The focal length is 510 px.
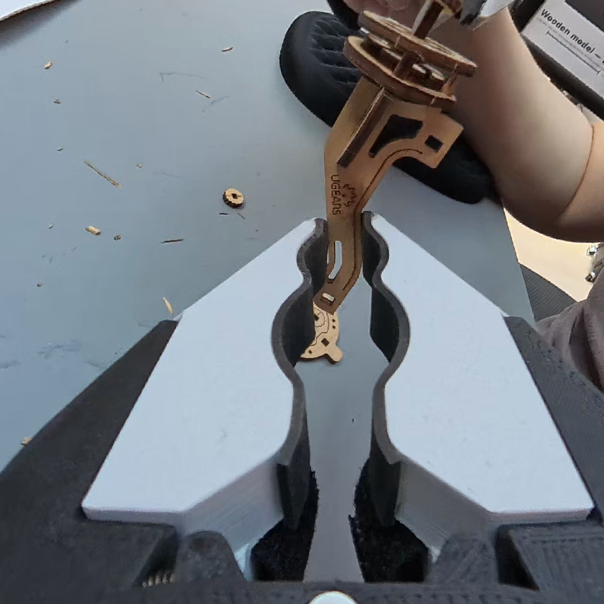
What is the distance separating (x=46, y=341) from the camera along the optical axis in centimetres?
17.4

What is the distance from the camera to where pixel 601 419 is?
0.073m

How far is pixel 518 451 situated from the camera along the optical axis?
70mm

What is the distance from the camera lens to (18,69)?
224 mm

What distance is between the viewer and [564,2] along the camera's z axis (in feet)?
2.261

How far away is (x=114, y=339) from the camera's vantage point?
0.608ft

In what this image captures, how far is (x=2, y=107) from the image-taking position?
210 millimetres

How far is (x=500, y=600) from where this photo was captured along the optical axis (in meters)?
0.052

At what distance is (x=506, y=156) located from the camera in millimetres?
356
